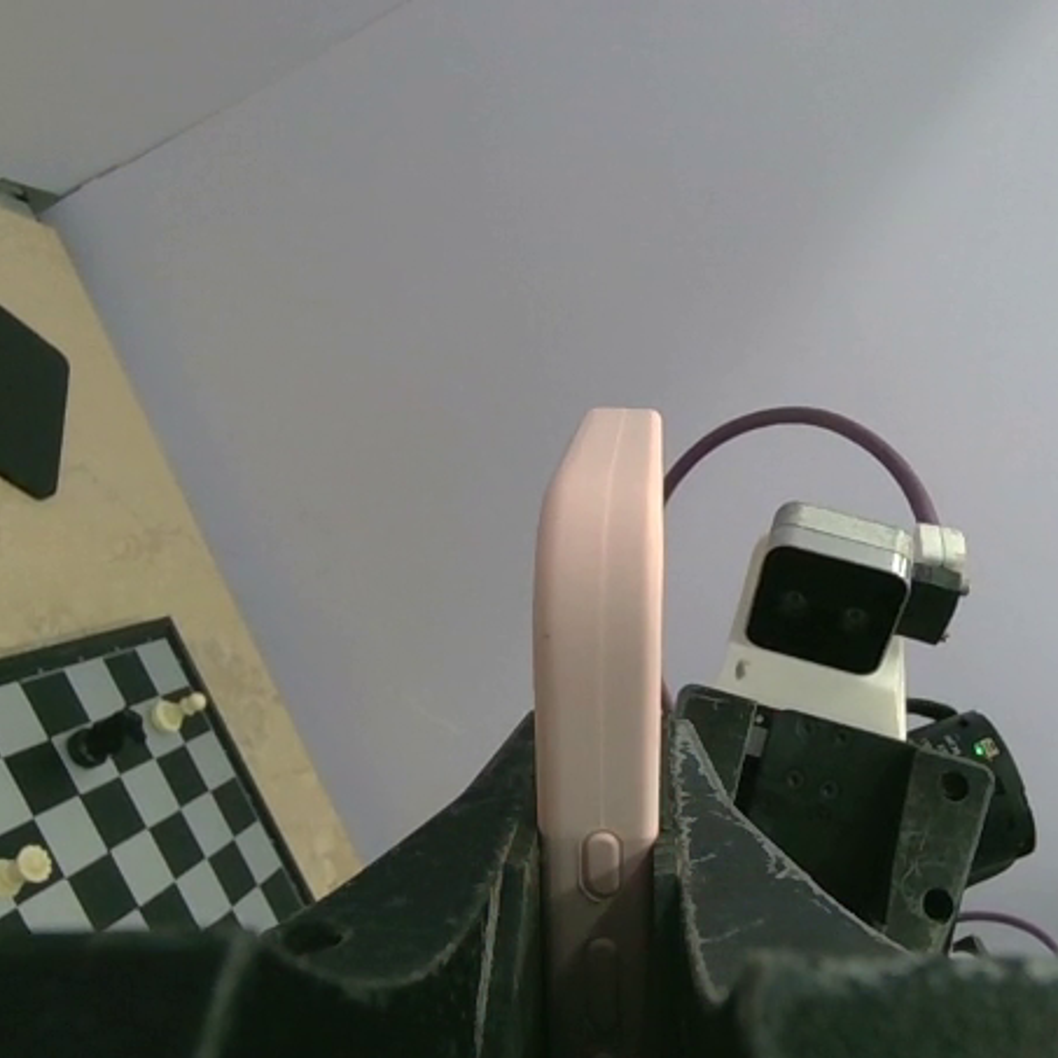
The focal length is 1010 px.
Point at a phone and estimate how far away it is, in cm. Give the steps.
Location: (596, 582)
Edge pixels: (538, 763), (657, 763)
Apparent span = 657 - 538 = 119 px
Actual span ≈ 1.2 cm
Depth = focal length * actual span / apparent span = 1010 * 1.2 / 119 = 10.2 cm
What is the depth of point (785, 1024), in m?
0.032
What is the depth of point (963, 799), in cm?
26.9
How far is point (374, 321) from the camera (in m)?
0.852
